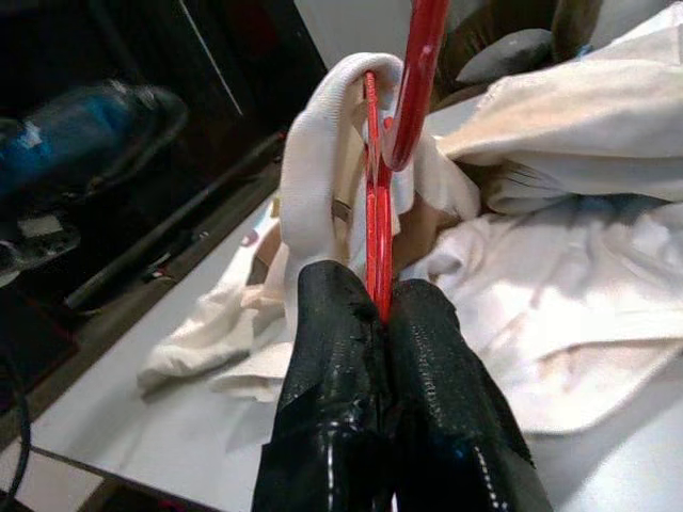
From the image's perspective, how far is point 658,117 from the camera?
0.194 m

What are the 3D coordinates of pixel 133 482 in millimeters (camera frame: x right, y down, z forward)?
(-157, 175, 329)

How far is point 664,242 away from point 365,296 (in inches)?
8.24

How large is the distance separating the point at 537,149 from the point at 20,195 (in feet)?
0.800

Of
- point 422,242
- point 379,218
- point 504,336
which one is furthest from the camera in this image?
point 422,242

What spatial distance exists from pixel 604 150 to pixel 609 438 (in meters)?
0.136

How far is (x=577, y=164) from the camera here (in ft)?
0.787

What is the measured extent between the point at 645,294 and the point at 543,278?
5.1 cm

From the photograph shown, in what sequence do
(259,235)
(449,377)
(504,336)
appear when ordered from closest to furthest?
(449,377), (504,336), (259,235)

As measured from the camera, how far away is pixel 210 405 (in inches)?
13.89

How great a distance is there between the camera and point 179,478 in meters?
0.302

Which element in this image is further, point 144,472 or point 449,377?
point 144,472

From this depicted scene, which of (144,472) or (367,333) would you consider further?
(144,472)

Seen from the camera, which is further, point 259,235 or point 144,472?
point 259,235

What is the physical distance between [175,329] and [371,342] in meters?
0.512

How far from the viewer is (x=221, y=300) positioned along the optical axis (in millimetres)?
431

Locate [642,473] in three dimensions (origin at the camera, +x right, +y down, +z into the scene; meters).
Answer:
(0.118, 0.085, 0.167)

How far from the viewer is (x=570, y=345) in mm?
203

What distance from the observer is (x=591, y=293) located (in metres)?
0.219

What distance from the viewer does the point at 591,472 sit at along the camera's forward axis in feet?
0.573

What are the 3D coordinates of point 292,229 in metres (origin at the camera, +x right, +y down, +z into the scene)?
(-0.016, -0.008, 0.151)

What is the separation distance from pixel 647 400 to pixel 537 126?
0.149 m

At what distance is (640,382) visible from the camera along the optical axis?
0.630 ft
